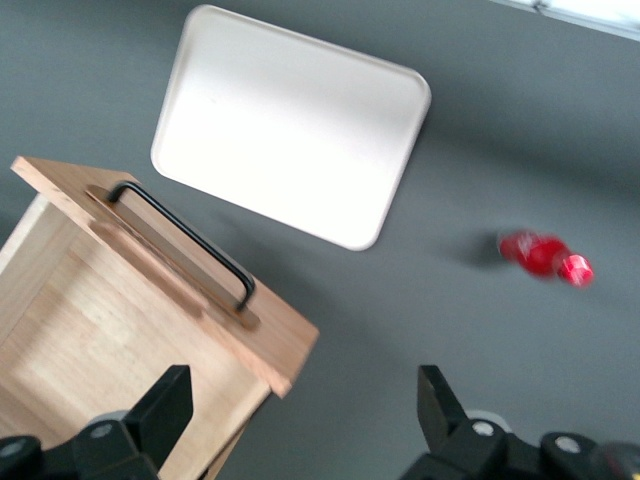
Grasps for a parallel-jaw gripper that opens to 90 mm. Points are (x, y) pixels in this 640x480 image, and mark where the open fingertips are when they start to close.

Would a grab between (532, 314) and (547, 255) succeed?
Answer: No

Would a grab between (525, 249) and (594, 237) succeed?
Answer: No

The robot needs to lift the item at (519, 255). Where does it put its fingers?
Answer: [[550, 285], [568, 240]]

